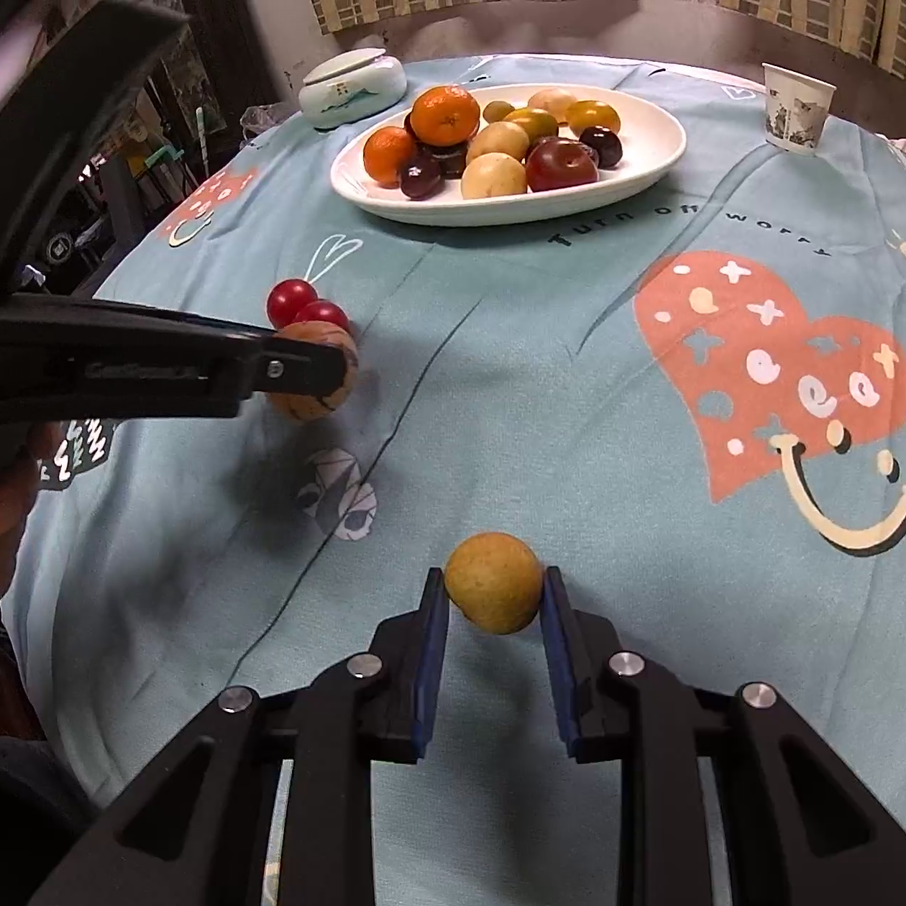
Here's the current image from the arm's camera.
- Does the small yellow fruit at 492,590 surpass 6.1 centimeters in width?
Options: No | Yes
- No
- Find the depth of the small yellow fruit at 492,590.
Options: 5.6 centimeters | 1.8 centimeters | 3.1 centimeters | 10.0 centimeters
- 10.0 centimeters
